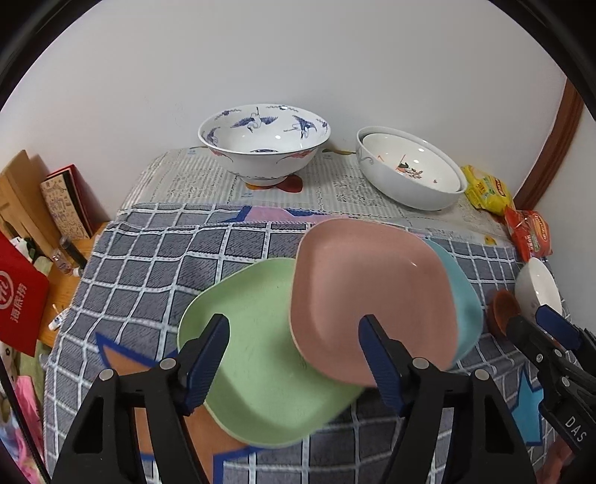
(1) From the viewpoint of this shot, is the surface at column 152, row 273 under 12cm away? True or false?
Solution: false
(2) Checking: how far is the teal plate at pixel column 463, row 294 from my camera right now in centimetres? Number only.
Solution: 20.9
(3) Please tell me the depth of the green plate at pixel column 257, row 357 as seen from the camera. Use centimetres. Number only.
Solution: 17.8
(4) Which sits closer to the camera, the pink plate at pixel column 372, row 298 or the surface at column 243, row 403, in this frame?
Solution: surface at column 243, row 403
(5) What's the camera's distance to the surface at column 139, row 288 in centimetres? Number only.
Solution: 19.5
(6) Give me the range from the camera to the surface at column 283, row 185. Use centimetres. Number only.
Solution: 31.9
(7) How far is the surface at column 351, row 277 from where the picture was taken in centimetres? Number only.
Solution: 19.4
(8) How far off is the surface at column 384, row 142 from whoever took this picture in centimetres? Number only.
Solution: 35.4
